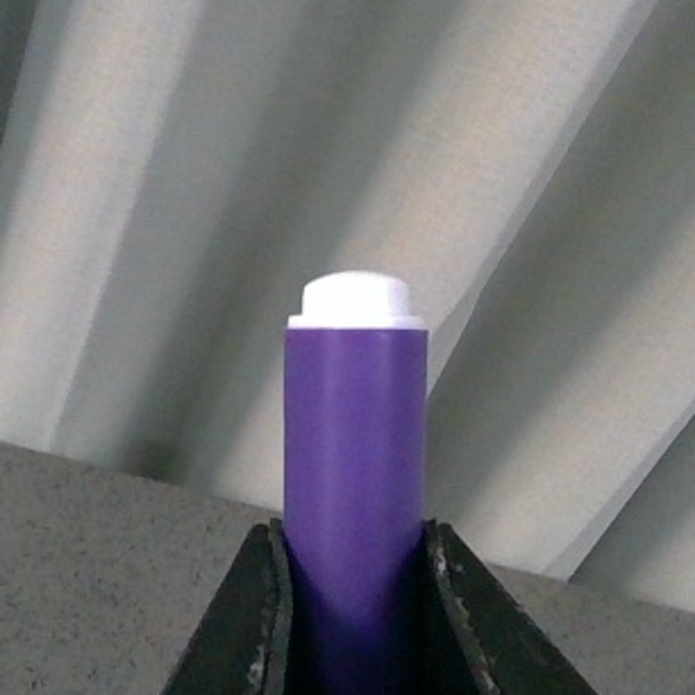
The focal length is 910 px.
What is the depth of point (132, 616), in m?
0.335
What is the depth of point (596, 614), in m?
0.466
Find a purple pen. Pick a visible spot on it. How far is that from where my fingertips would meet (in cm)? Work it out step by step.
Where the fingertips would meet: pixel (340, 561), depth ≈ 10.2 cm
Purple pen: pixel (355, 339), depth ≈ 8.8 cm
Ahead = object depth - fingertip depth = 8.8 - 10.2 = -1.4 cm
Right of the fingertips ≈ 0.0 cm
Down from the fingertips ≈ -2.4 cm
Total distance = √(ahead² + right² + down²) = √((-1.4)² + 0.0² + (-2.4)²) = 2.8 cm
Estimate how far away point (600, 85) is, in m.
0.311
